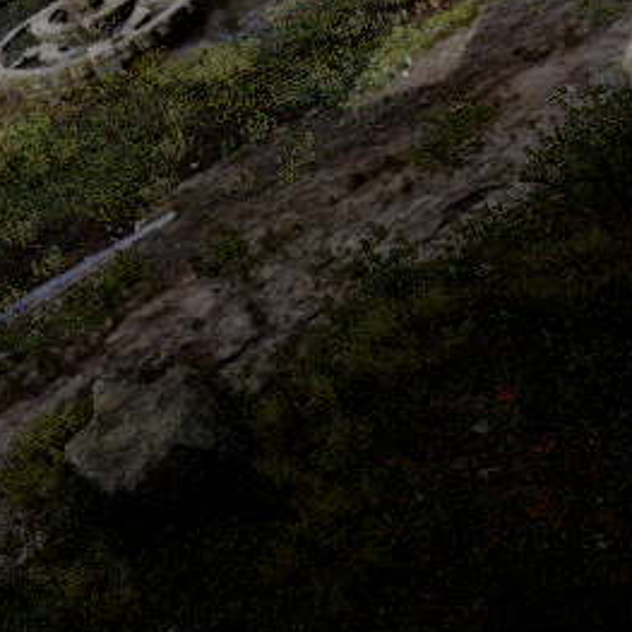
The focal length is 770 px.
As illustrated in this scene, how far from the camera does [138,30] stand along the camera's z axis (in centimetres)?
1238

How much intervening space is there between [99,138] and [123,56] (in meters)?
2.13

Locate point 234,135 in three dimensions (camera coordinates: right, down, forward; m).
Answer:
(-1.04, -2.25, 9.69)

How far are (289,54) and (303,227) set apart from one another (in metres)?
4.30

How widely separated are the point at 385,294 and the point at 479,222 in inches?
42.0

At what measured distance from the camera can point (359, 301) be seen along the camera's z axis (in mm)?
6620

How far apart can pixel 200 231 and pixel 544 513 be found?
481cm

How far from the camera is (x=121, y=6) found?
12879 mm

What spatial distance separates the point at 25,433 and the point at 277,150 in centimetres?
426

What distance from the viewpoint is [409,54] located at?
9541 millimetres

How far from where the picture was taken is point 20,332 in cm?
787

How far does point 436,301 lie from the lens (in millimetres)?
6128

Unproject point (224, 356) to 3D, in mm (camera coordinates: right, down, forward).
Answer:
(-800, 358, 6625)

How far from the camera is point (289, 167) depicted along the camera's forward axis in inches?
338

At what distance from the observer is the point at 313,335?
6492 millimetres

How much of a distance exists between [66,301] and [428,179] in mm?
3943

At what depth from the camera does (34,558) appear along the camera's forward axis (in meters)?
5.72

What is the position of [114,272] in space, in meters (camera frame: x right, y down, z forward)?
(-2.14, -0.45, 8.06)
